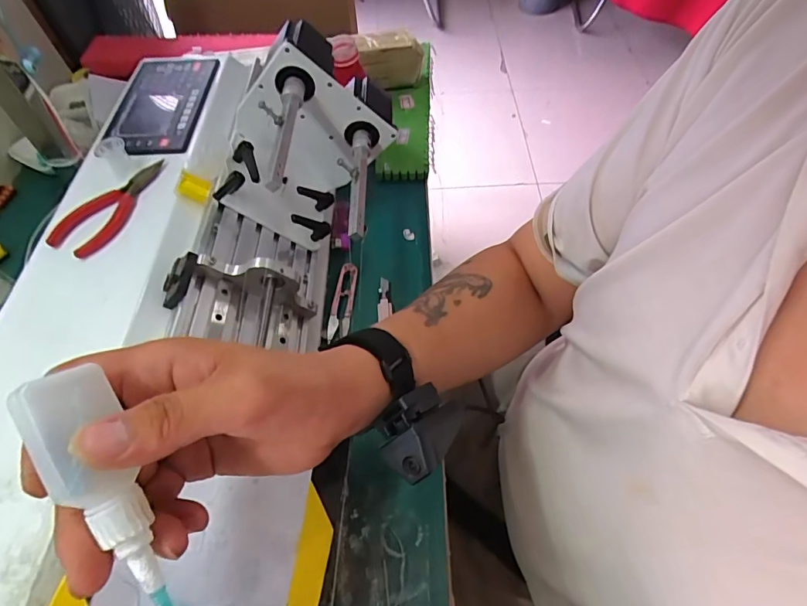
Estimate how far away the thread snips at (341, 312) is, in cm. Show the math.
Opposite edges: (350, 262), (334, 340)
Actual size across the view ≈ 8.8 cm
Size in the image = √((350 − 334)² + (340 − 262)²) = 80 px
Focal length ≈ 450 px
Depth = focal length × actual size / size in the image = 450 × 8.8 / 80 = 49.5 cm
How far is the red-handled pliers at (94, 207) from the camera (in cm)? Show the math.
Opposite edges: (49, 246), (164, 159)
Actual size across the view ≈ 13.2 cm
Size in the image = √((164 − 49)² + (246 − 159)²) = 144 px
Depth = focal length × actual size / size in the image = 450 × 13.2 / 144 = 41.2 cm
